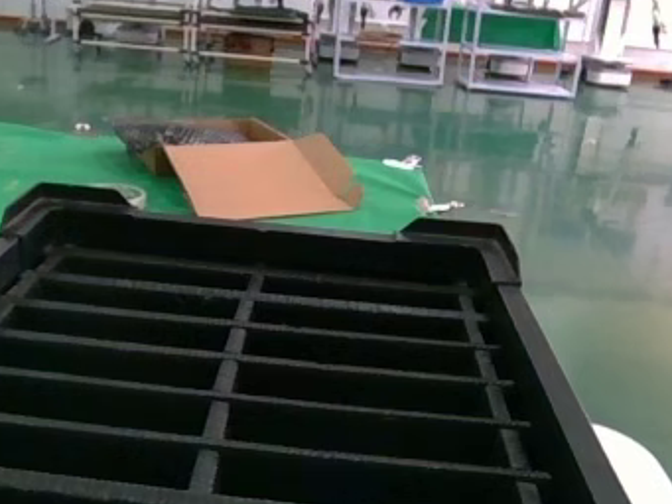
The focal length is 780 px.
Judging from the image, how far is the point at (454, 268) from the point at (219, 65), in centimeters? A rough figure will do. 597cm
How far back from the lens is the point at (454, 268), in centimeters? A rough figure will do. 54cm
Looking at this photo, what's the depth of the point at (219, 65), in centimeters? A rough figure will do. 621cm
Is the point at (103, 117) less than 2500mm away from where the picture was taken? no
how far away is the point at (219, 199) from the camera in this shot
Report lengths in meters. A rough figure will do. 1.08m
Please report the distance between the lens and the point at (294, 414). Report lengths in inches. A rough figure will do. 15in
